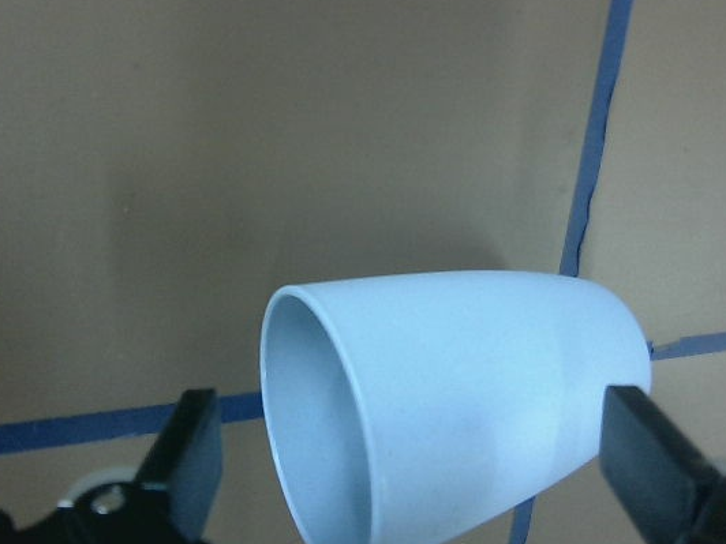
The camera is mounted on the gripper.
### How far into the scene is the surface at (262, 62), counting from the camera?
approx. 0.180 meters

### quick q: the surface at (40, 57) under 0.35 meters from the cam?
yep

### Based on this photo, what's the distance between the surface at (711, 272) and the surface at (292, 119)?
approx. 0.203 meters

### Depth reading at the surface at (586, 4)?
approx. 0.213 meters

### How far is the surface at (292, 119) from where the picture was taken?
approx. 0.189 meters

